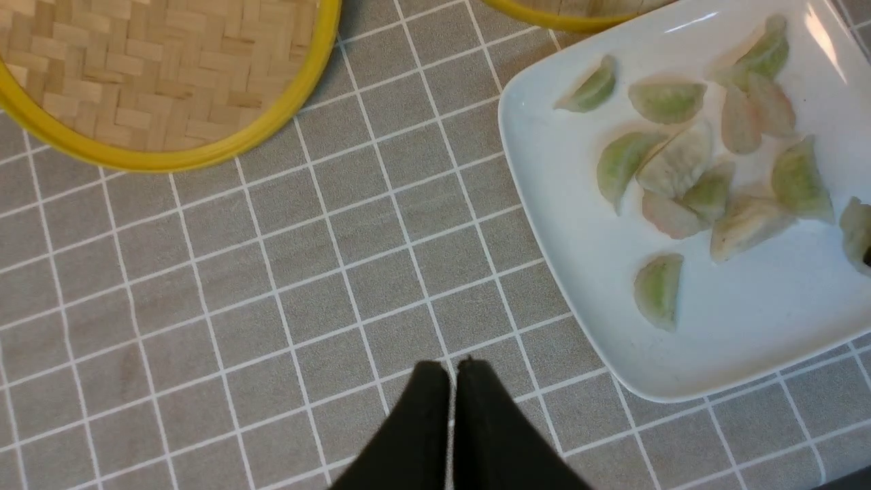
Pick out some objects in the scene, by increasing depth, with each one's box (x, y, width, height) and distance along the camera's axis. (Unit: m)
1. green dumpling: [771, 135, 64, 89]; 0.376 m
2. green dumpling: [681, 161, 54, 62]; 0.377 m
3. green dumpling: [634, 254, 50, 78]; 0.378 m
4. white square plate: [499, 0, 372, 402]; 0.381 m
5. green dumpling: [597, 132, 69, 83]; 0.386 m
6. green dumpling: [712, 15, 78, 77]; 0.390 m
7. green dumpling: [628, 83, 79, 42]; 0.400 m
8. green dumpling: [555, 55, 62, 58]; 0.402 m
9. yellow woven bamboo tray: [0, 0, 340, 172]; 0.433 m

